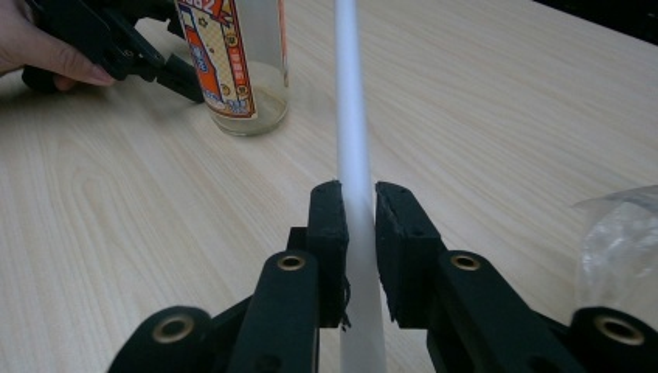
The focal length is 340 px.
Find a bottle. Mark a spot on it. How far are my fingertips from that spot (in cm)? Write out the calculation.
Where the fingertips would meet: at (355, 205), depth ~ 11.2 cm
Bottle: at (233, 28), depth ~ 19.1 cm
Forward = object depth - fingertip depth = 19.1 - 11.2 = 7.9 cm
Right of the fingertips ~ -6.3 cm
Down from the fingertips ~ -9.6 cm
Distance = sqrt(forward**2 + right**2 + down**2) = sqrt(7.9**2 + (-6.3)**2 + (-9.6)**2) = 13.9 cm
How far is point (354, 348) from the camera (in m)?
0.083
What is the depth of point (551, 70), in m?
0.326
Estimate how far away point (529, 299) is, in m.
0.179
